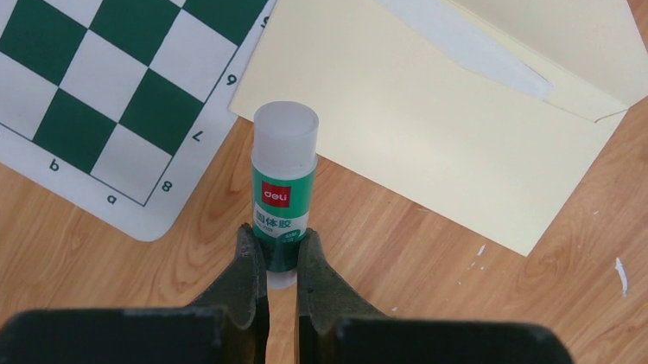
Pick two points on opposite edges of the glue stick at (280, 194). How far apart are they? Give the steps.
True span ≈ 1.8 cm
Endpoints: (252, 193), (311, 196)
Span in pixels = sqrt((311 - 252)^2 + (196 - 193)^2) = 59 px
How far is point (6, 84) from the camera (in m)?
0.21
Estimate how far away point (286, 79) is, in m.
0.21
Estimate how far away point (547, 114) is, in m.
0.23
